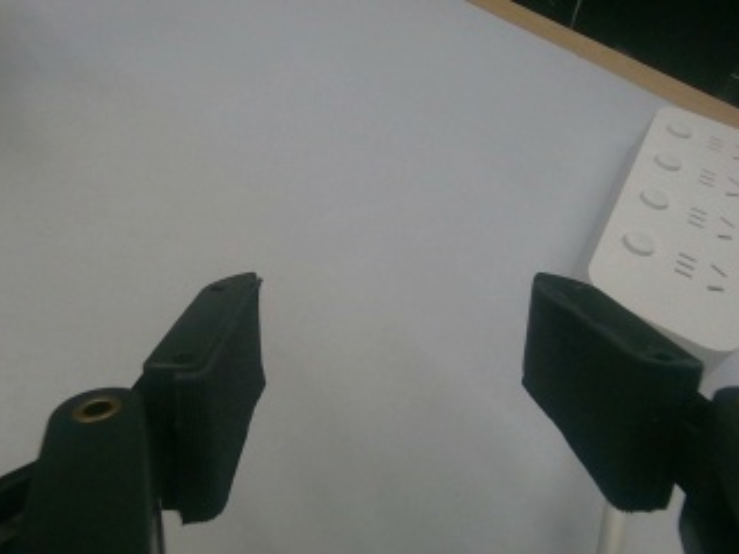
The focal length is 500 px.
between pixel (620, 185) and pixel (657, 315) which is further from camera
Pixel (620, 185) is the farther one.
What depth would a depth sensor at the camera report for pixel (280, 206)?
Close to 27.1 centimeters.
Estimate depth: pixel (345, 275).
I'd estimate 24.5 centimeters.
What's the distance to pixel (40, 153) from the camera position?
Maybe 27.2 centimeters.
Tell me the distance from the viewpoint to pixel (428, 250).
26.5 centimeters from the camera.
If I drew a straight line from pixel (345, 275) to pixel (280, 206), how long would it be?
Estimated: 5.8 centimeters.
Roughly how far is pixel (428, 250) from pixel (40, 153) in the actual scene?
22.4 centimeters or so.
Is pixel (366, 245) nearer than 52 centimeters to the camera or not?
yes
